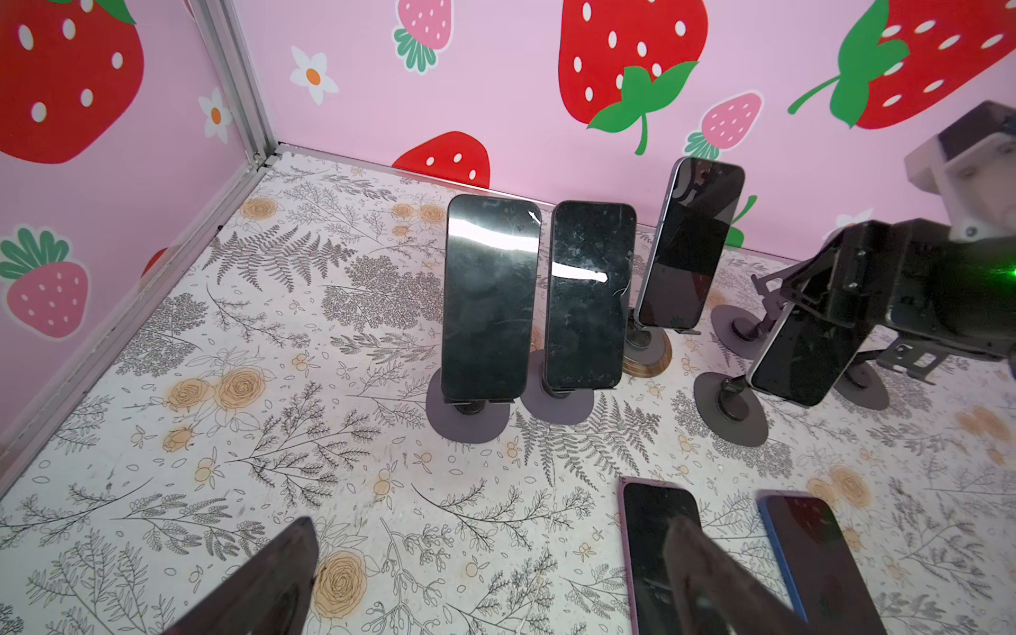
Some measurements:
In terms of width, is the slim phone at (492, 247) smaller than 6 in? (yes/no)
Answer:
Yes.
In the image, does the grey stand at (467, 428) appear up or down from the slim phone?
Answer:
down
